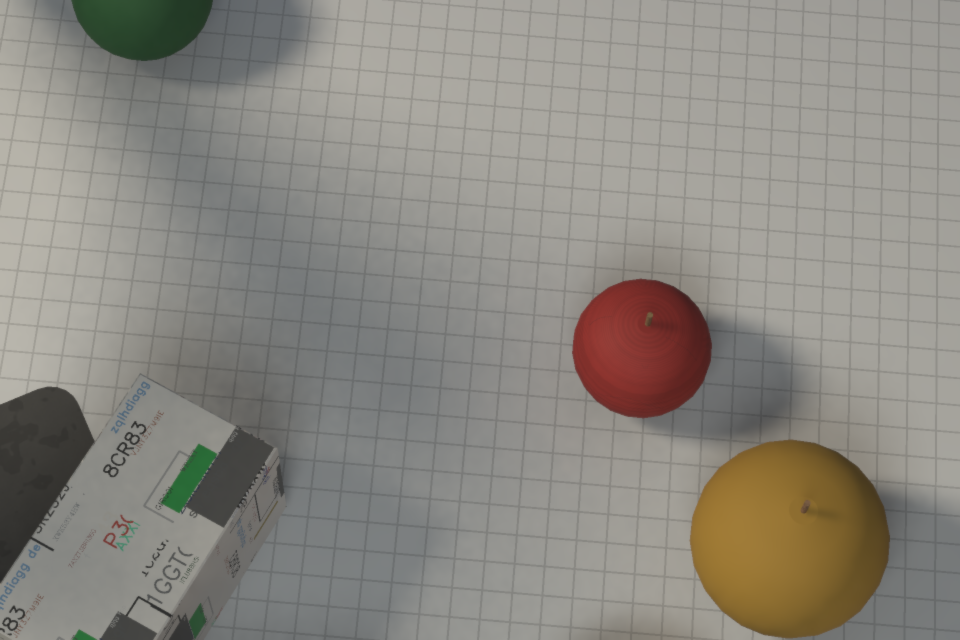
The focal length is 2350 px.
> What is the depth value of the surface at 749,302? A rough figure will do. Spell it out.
One hundred nine centimetres.
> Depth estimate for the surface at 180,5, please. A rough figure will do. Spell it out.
One hundred eight centimetres.
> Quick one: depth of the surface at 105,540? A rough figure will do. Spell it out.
Ninety-five centimetres.
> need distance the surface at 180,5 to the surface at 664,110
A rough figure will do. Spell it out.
Twenty-three centimetres.
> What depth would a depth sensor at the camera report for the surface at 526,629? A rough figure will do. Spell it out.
One hundred three centimetres.
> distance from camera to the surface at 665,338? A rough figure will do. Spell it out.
One hundred two centimetres.
